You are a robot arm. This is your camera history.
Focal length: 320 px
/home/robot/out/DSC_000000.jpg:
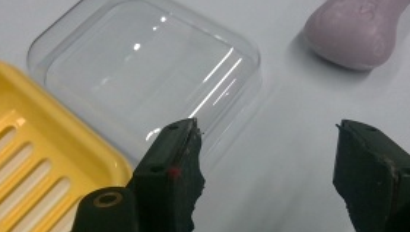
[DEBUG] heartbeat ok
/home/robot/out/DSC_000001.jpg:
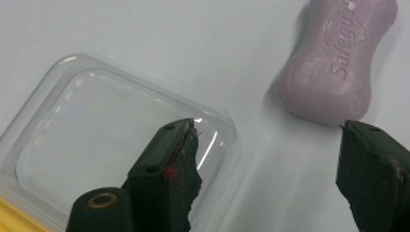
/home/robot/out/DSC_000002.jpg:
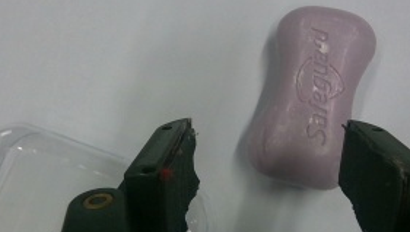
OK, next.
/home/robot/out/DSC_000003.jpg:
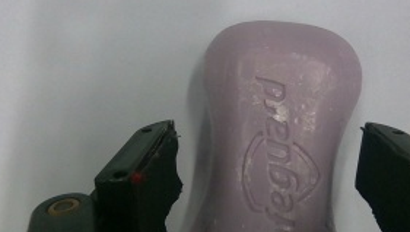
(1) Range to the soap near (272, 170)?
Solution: Around 8.8 centimeters
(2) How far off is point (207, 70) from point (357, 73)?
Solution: Around 4.6 centimeters
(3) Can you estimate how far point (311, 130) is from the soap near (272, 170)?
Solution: Around 1.6 centimeters
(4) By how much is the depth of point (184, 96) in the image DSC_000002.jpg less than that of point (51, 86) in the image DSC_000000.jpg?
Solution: 3.5 centimeters
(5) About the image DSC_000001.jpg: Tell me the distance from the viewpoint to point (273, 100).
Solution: Around 19.2 centimeters
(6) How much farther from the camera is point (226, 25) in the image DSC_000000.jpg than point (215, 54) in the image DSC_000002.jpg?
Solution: 3.0 centimeters
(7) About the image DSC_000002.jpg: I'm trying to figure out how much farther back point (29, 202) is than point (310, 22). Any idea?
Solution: Around 3.4 centimeters
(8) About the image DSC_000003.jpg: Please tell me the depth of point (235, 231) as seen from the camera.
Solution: Around 8.8 centimeters
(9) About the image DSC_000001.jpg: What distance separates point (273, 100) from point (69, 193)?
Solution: Around 13.6 centimeters
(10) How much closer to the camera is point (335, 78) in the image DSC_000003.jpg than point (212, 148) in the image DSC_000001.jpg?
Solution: 9.9 centimeters
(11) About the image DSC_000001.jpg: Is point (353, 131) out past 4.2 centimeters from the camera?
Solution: Yes
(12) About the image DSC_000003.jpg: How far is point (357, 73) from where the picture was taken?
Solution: Around 9.5 centimeters
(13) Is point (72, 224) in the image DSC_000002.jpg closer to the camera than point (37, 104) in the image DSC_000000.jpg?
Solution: Yes
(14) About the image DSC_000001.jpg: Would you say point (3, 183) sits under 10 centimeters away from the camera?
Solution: No
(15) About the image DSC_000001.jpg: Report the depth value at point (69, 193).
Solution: Around 19.8 centimeters
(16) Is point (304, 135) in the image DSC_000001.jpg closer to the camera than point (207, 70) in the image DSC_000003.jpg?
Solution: No
